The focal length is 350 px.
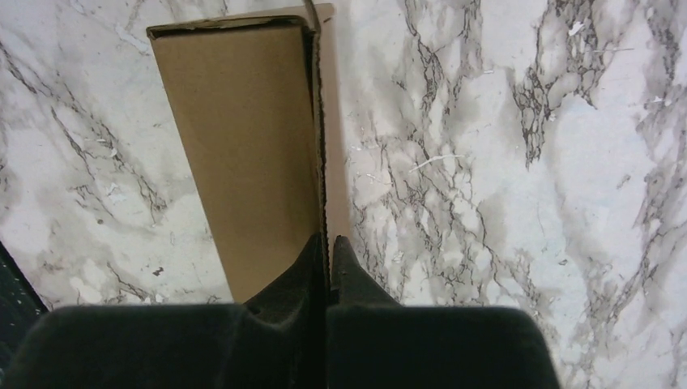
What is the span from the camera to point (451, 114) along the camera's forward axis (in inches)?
9.10

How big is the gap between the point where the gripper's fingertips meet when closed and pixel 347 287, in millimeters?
63

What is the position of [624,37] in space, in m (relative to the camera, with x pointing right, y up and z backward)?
(0.176, 0.100, -0.220)

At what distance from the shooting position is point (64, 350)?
3.1cm

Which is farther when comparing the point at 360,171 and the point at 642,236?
the point at 642,236

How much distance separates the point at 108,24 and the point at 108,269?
169 millimetres

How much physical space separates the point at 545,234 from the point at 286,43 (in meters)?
0.261

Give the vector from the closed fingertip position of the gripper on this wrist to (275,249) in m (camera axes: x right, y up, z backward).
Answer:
(-0.026, -0.004, -0.005)

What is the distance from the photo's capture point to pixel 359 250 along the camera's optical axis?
0.271 meters

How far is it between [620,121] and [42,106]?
0.375 metres

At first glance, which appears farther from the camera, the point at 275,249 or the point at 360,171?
the point at 360,171

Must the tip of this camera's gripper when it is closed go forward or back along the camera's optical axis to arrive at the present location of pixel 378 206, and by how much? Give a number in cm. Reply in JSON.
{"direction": "forward", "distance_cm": 10.7}

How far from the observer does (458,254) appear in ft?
0.925

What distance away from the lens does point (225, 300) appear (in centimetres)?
28.1

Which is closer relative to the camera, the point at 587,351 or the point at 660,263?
the point at 660,263

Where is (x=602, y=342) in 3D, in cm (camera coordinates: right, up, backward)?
(25.7, -14.6, -34.8)

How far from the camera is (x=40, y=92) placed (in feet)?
0.665

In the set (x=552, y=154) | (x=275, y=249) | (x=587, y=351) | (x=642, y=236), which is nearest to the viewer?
(x=275, y=249)

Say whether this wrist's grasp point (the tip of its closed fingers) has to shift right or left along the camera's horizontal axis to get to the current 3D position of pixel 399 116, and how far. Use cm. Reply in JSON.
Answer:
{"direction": "right", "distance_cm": 4.0}

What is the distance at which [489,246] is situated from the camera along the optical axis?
0.924 ft

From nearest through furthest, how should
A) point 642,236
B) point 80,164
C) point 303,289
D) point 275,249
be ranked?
1. point 303,289
2. point 275,249
3. point 80,164
4. point 642,236

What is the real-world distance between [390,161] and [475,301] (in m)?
0.156

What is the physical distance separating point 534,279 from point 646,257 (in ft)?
0.333

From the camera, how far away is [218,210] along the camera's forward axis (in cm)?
14.6

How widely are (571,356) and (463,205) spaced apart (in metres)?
0.228

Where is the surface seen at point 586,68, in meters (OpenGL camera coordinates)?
(0.157, 0.083, -0.226)

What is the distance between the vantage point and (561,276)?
0.303m
